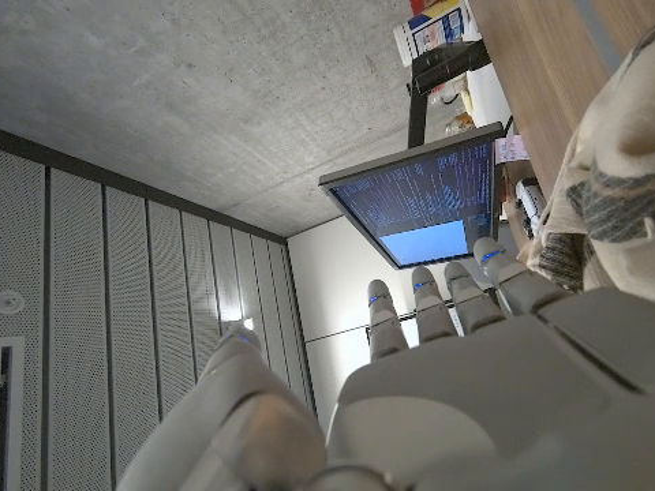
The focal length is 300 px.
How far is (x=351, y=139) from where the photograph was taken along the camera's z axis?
1.719 m

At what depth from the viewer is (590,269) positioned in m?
0.189

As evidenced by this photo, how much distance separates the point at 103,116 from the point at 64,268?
1.834ft

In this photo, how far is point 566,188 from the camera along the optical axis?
0.187m

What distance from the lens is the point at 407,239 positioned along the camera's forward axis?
0.932 meters

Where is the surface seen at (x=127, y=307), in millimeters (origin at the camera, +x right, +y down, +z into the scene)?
(-878, 258, 1442)

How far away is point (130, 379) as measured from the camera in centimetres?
134.9

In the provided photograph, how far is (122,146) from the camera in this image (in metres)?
1.456

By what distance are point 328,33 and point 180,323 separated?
1414 millimetres

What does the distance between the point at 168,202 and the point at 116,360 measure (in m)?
0.828

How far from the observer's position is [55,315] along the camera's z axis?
3.950ft

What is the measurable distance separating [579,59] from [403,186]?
0.414 metres

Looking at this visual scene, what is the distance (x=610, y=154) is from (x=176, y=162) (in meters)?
1.779

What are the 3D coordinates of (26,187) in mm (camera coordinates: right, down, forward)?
(-1109, -194, 1268)

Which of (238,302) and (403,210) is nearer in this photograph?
(403,210)

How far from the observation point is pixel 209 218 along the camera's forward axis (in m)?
2.078

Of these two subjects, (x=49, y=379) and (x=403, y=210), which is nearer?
(x=403, y=210)

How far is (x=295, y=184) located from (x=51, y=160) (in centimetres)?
113.5

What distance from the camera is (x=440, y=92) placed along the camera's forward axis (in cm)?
117.9

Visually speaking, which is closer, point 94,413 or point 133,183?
point 94,413

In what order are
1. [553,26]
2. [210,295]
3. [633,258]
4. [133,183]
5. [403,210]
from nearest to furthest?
[633,258] → [553,26] → [403,210] → [133,183] → [210,295]

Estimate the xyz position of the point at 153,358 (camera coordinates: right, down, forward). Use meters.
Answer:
(-0.788, 0.480, 1.465)

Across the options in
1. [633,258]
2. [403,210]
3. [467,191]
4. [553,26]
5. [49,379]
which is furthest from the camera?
[49,379]
